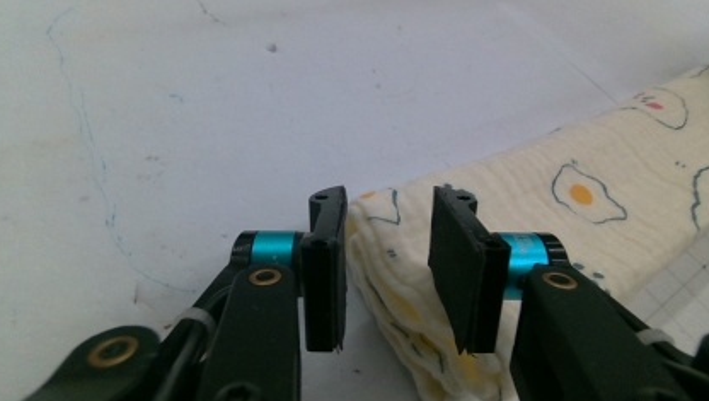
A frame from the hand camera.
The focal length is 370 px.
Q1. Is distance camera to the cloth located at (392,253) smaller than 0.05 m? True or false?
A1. False

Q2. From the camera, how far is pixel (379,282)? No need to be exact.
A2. 0.11 m

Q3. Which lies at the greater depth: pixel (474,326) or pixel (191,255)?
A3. Pixel (191,255)

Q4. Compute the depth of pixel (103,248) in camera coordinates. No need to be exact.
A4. 0.12 m

